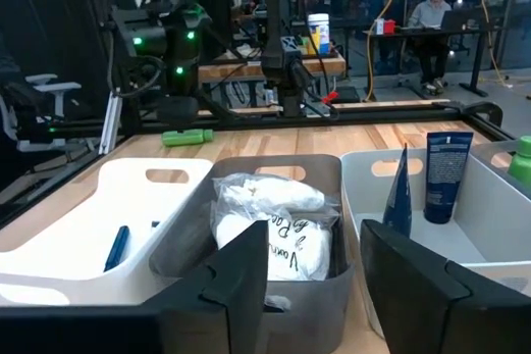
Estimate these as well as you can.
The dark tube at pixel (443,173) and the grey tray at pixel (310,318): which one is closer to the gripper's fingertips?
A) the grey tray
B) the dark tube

A) the grey tray

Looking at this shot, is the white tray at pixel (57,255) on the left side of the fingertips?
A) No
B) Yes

B) Yes

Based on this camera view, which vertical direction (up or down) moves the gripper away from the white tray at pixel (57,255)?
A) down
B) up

B) up

